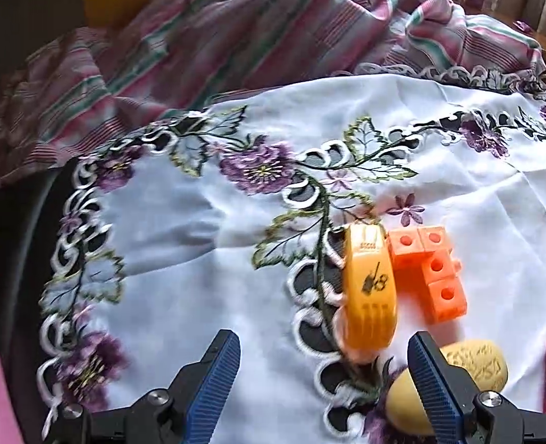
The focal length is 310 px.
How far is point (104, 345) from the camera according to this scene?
6.60 inches

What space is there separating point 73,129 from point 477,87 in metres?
0.61

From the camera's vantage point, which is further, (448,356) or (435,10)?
(435,10)

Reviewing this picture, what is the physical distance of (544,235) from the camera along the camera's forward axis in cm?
19.1

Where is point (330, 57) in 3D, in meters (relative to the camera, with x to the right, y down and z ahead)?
(0.069, -0.225, 0.381)

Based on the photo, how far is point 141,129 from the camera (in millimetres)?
316

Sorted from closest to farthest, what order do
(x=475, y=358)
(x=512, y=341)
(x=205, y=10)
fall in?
(x=475, y=358), (x=512, y=341), (x=205, y=10)

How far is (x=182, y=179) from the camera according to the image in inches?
9.94

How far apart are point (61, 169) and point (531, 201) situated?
1.589 ft

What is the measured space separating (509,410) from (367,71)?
40.3 centimetres

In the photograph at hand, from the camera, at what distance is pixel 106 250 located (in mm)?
214

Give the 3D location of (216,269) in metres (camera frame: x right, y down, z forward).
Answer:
(-0.036, 0.030, 0.198)

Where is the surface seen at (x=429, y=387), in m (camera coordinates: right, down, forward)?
(0.047, 0.051, 0.078)

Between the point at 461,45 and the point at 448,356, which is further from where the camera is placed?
the point at 461,45

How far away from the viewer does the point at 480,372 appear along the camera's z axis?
118 mm

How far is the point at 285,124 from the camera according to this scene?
0.948 feet

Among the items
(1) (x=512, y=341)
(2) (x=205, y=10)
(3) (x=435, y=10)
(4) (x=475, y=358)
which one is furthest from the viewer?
(2) (x=205, y=10)

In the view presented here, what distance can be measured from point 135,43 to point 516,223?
61.4 centimetres

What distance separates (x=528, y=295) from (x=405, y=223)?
111mm

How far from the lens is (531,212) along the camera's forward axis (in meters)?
0.21

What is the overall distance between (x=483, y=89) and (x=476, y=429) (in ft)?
1.53

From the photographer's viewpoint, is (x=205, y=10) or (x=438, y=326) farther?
(x=205, y=10)

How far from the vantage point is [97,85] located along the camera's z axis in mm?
427
